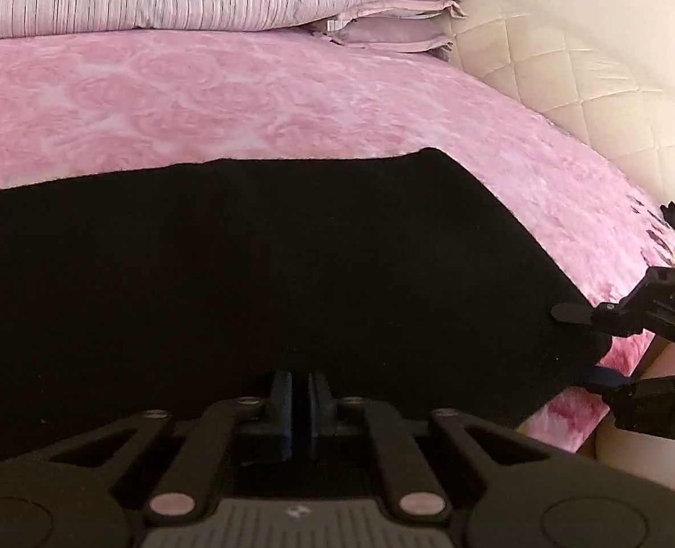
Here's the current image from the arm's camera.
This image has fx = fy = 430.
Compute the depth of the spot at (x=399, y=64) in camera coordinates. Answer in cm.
Depth: 89.9 cm.
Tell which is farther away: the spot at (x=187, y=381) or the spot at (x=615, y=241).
It would be the spot at (x=615, y=241).
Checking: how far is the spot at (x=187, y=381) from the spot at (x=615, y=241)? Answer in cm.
Estimated: 54.9 cm.
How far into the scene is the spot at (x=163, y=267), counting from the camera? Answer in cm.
Estimated at 20.1 cm.
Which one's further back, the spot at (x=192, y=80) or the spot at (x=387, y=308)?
The spot at (x=192, y=80) is further away.
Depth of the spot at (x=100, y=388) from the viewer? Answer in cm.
It's 14.8 cm away.
